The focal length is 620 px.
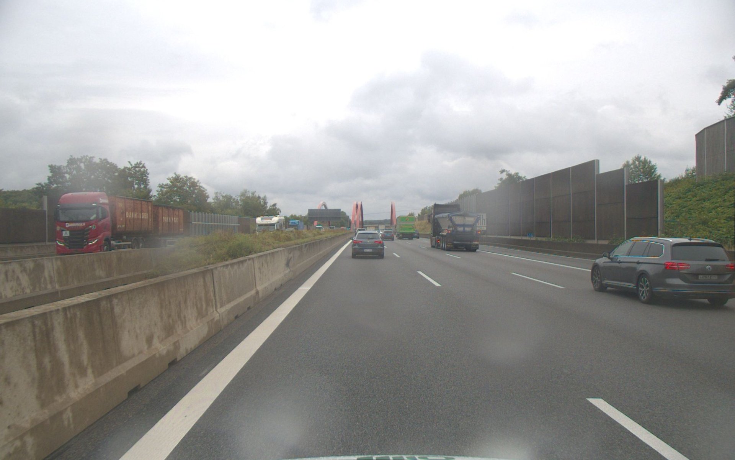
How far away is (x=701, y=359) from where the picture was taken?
7610 mm

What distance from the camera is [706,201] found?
39.3m

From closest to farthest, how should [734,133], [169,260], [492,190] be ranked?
1. [169,260]
2. [734,133]
3. [492,190]

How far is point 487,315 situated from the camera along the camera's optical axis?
1117 cm

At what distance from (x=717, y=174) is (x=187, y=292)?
4870cm

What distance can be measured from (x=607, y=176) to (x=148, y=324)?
3881cm

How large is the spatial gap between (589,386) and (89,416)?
4575mm

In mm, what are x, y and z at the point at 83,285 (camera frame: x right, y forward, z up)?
(-6474, 13785, -1253)

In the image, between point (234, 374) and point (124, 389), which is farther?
point (234, 374)

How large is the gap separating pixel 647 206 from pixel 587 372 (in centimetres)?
3147

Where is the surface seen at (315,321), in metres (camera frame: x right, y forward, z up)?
(-0.98, 10.52, -1.54)

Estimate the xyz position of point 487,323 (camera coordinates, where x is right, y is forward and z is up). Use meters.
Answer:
(1.92, 10.43, -1.56)

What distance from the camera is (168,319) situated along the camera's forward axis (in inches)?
267

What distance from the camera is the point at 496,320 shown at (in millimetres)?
10656

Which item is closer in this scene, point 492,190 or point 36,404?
point 36,404

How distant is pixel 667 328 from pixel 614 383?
4.38 meters

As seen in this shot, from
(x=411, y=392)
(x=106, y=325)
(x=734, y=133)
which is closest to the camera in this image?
(x=106, y=325)

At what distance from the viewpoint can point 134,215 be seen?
42196mm

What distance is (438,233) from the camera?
56.1 m

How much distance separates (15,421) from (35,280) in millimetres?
9148

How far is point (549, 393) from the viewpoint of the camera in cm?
596

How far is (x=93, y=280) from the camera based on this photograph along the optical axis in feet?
46.9

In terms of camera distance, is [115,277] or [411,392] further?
[115,277]
